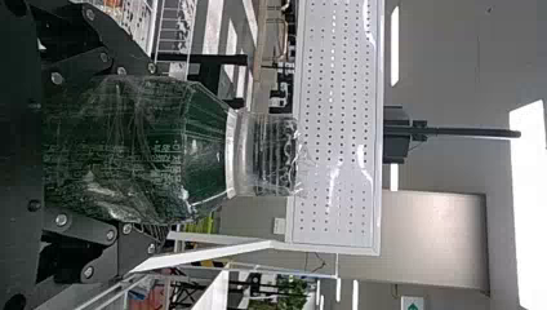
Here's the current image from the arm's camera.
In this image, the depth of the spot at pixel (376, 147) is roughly 576 millimetres.
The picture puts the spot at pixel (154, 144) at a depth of 96 millimetres.
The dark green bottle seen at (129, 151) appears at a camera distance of 97 millimetres.
